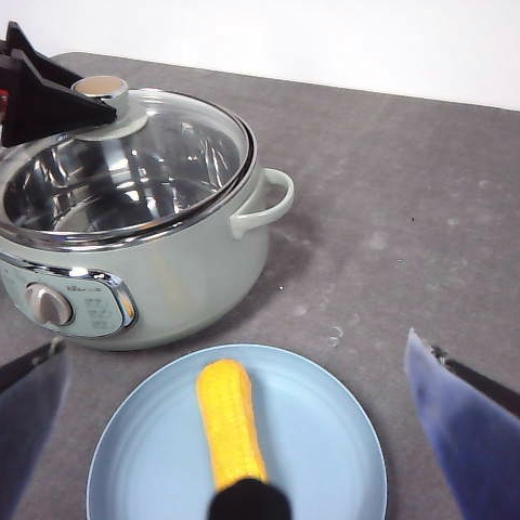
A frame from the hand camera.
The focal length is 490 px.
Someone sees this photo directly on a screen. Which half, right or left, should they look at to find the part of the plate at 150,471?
left
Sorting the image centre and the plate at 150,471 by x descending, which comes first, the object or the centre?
the centre
